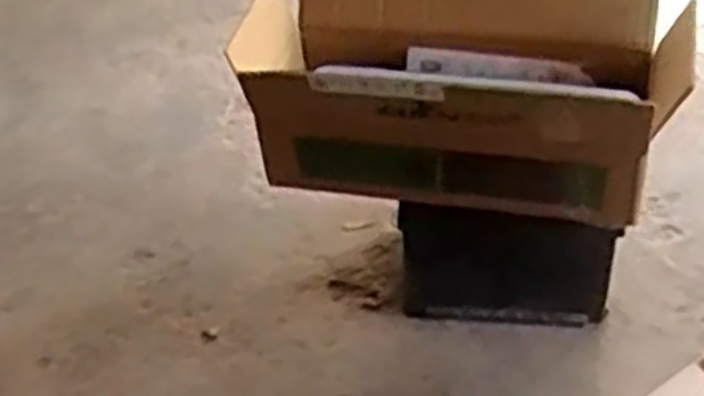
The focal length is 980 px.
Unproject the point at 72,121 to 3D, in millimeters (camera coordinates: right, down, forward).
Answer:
(-407, -111, 1424)

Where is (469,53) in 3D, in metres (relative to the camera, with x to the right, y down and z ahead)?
(0.124, -0.152, 1.034)

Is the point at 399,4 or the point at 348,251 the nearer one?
the point at 399,4

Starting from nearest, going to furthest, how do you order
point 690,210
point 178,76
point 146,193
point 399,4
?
point 399,4
point 690,210
point 146,193
point 178,76

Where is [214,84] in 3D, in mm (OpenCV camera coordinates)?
(-201, -166, 1428)

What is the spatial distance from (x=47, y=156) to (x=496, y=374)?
2.327ft

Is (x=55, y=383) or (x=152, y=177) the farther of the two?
(x=152, y=177)

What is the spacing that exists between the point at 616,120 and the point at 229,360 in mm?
521

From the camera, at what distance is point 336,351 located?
111.2 cm

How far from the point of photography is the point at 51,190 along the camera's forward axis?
1330mm

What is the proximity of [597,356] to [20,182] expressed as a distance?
2.599ft

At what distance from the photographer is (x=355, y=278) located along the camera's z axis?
3.864 feet

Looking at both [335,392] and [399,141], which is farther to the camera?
[335,392]

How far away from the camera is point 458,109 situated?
2.936 ft

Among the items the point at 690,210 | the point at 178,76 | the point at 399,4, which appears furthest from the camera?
the point at 178,76

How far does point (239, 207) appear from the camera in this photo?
127.5 centimetres

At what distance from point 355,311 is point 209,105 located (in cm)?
41.1

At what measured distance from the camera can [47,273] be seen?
1230 mm

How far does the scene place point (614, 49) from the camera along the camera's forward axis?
98.1 cm

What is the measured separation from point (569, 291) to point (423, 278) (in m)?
0.158

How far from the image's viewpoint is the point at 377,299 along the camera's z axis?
3.797ft

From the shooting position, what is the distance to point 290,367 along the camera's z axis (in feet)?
3.612

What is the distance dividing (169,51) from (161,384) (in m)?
0.609
